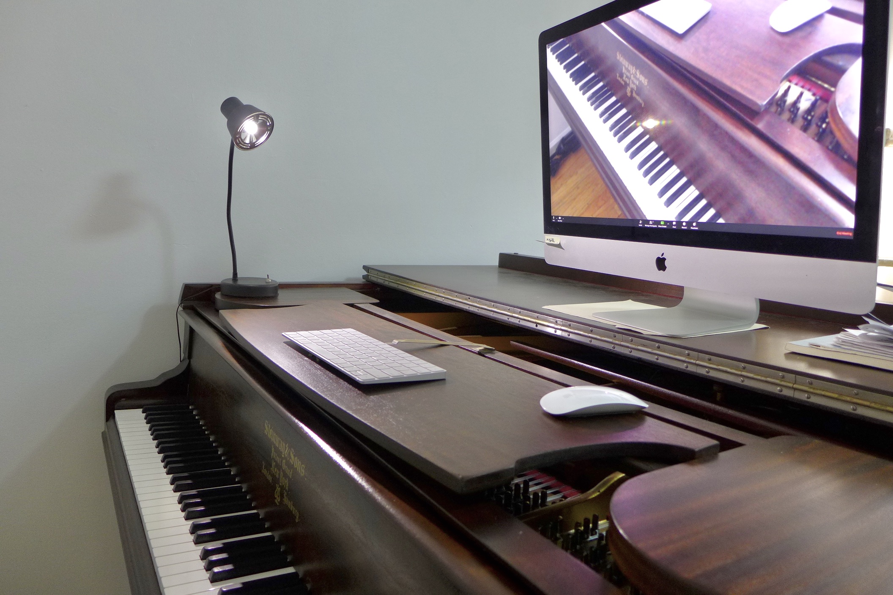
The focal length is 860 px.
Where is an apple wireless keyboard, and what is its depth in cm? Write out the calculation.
Position in the image: (364, 357)
Endpoints: (282, 334), (445, 376)
Span in pixels = √((445 − 282)² + (376 − 334)²) = 168 px
Physical span ≈ 21.9 cm
Distance = focal length × physical span / span in pixels = 860 × 21.9 / 168 = 112.1 cm
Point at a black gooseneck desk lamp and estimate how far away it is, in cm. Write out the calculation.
Position in the image: (245, 140)
Endpoints: (242, 102), (245, 295)
Span in pixels = √((245 − 242)² + (295 − 102)²) = 193 px
Physical span ≈ 37.8 cm
Distance = focal length × physical span / span in pixels = 860 × 37.8 / 193 = 168.4 cm
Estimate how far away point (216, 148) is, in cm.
183.6
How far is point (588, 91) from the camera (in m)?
1.402
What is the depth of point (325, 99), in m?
1.959
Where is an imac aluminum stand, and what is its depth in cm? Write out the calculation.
Position in the image: (690, 316)
Endpoints: (599, 317), (758, 309)
Span in pixels = √((758 − 599)² + (317 − 309)²) = 159 px
Physical span ≈ 22.4 cm
Distance = focal length × physical span / span in pixels = 860 × 22.4 / 159 = 121.2 cm
